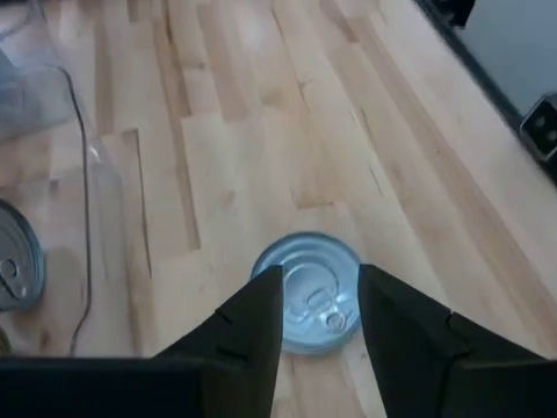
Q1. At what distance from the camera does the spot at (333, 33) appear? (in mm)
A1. 458 mm

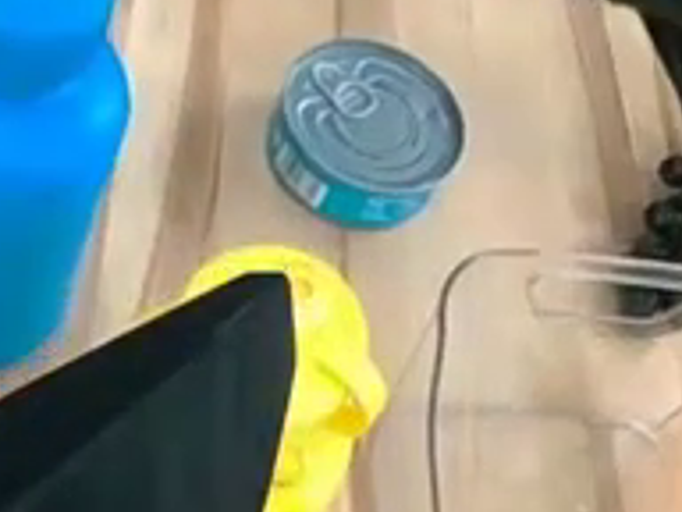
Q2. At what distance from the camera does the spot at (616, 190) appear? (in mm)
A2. 595 mm

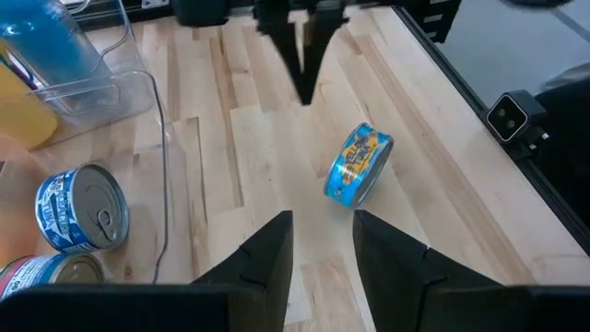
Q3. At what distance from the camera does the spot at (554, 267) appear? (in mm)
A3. 284 mm

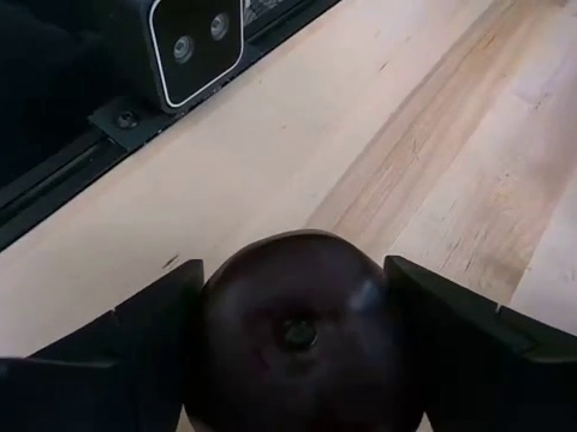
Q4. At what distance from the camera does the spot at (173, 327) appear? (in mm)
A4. 77 mm

